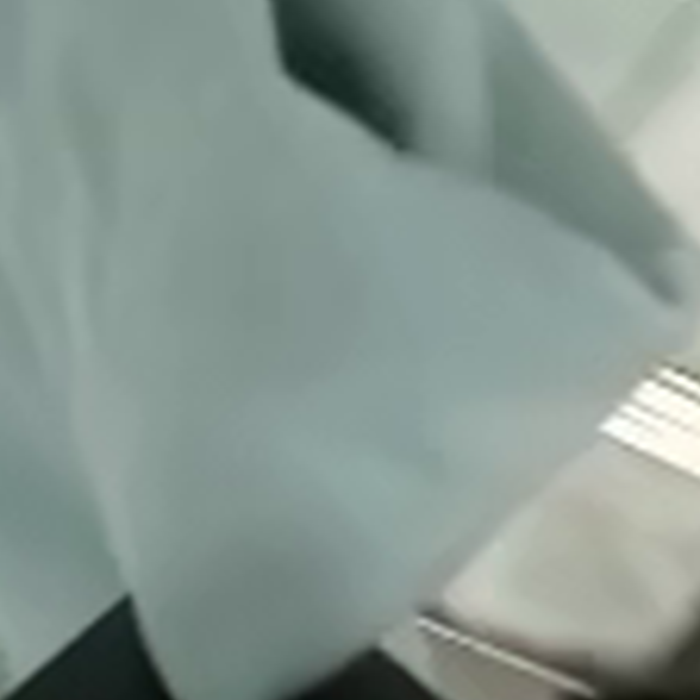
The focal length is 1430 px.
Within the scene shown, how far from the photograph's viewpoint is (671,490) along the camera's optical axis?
0.485 metres

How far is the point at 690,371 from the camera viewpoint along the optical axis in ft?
1.516

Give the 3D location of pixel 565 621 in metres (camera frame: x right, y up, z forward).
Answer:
(0.074, -0.095, 0.510)

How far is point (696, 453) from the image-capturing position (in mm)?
477

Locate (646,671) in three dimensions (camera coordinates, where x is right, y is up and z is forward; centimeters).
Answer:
(10.4, -11.4, 52.2)

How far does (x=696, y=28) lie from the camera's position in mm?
407

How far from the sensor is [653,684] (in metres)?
0.525

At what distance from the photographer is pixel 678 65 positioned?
1.349ft

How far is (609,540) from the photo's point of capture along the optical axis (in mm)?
494

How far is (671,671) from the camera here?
522 mm

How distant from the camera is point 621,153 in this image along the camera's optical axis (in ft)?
1.378
